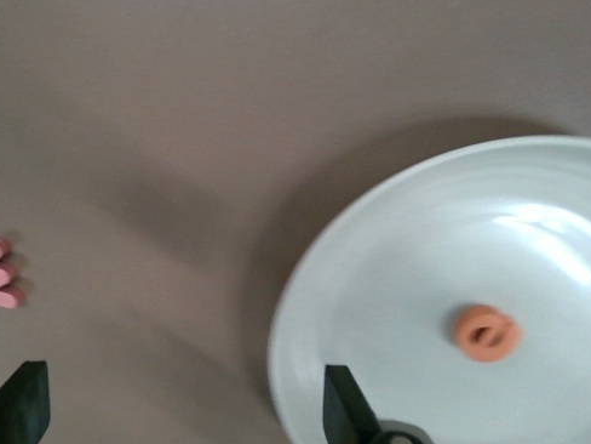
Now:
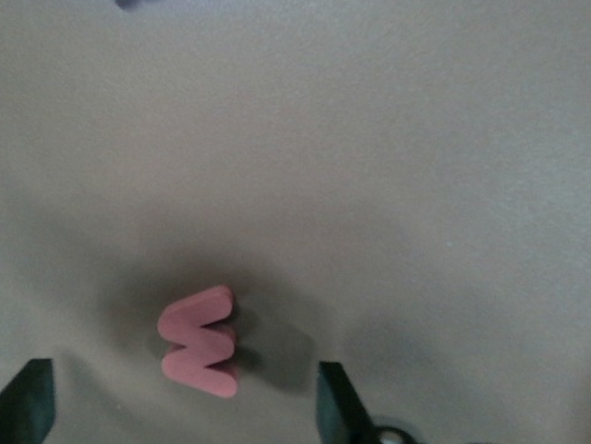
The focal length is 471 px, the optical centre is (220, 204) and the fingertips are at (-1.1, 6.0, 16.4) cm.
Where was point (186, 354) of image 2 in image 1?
out of view
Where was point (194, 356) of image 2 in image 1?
out of view
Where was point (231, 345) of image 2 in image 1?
[7, 275]
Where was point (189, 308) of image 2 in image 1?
out of view
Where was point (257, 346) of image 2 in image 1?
[30, 275]
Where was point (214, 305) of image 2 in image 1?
out of view
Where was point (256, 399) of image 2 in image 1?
[35, 309]
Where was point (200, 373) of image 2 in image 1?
out of view
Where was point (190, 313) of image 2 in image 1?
out of view
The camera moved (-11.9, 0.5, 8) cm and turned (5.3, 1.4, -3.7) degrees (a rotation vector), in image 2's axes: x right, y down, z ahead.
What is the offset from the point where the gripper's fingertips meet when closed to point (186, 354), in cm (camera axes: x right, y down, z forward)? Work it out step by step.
In image 1: out of view, so can't triangulate
Depth ≈ 15.0 cm
Right of the camera = (x - centre x) × depth / focal length = (186 - 220) × 15.0 / 471 = -1.1 cm
Down from the camera = (y - centre y) × depth / focal length = (354 - 204) × 15.0 / 471 = 4.8 cm
From the fingertips = (right, down, depth) - fingertips = (-1.1, 4.8, 15.0) - (-1.1, 6.0, 16.4) = (0.0, -1.2, -1.4) cm
Between the fingers? maybe
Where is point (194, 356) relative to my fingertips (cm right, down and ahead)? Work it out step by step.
In image 1: out of view, so can't triangulate
Depth ≈ 15.0 cm
Right of the camera = (x - centre x) × depth / focal length = (194 - 220) × 15.0 / 471 = -0.8 cm
Down from the camera = (y - centre y) × depth / focal length = (356 - 204) × 15.0 / 471 = 4.8 cm
From the fingertips = (right, down, depth) - fingertips = (-0.8, 4.8, 15.0) - (-1.1, 6.0, 16.4) = (0.3, -1.2, -1.4) cm
Between the fingers? maybe
